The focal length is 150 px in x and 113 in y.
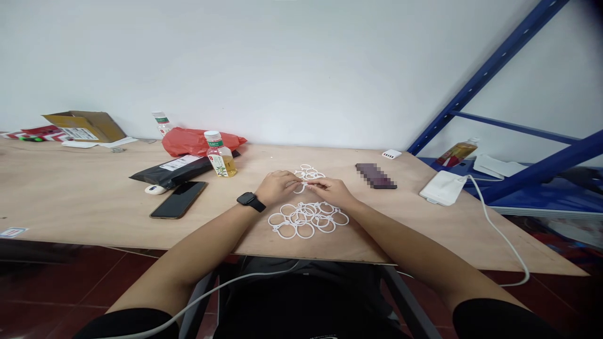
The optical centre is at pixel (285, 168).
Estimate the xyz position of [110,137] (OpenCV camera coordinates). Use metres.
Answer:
(-0.864, -0.203, 0.721)

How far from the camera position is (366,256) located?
301 mm

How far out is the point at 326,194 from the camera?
1.178 feet

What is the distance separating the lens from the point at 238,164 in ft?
1.914

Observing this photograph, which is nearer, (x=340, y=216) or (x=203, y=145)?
(x=340, y=216)

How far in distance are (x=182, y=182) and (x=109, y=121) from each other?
0.656m

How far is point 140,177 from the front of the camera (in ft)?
1.509

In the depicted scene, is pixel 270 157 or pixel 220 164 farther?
pixel 270 157

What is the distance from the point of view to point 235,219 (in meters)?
0.300

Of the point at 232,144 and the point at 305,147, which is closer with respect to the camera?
the point at 232,144

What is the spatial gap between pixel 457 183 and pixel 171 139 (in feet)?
3.168

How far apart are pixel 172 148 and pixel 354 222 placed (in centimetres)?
69.6

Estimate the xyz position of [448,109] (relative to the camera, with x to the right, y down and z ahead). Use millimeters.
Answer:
(656, -311, 584)

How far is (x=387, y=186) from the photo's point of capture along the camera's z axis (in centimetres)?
48.5

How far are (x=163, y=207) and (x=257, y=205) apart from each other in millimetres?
269

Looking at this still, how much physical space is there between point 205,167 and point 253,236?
1.154ft

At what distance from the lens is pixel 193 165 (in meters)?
0.508

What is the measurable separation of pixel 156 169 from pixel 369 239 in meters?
0.690

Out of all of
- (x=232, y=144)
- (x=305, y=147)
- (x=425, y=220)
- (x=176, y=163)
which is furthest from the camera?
(x=305, y=147)

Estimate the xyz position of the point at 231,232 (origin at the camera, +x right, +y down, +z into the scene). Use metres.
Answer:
(-0.106, 0.169, 0.287)

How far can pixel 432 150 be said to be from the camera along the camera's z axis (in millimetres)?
798

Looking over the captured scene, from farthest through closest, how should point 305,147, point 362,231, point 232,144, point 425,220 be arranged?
point 305,147, point 232,144, point 425,220, point 362,231

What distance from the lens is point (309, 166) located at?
0.579m
